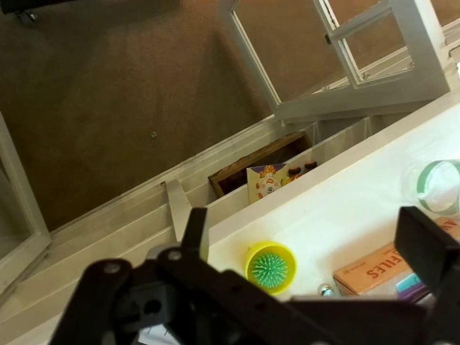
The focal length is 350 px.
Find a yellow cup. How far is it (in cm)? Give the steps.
Position in the image: (293, 266)
Edges: (247, 251), (292, 280)
Size in the image = sqrt((292 - 247)**2 + (280 - 251)**2) = 54 px
Real size ~ 6.0 cm
Depth = focal length * real size / size in the image = 350 * 6.0 / 54 = 38.9 cm
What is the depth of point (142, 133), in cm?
136.7
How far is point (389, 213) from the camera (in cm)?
42.6
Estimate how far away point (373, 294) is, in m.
0.374
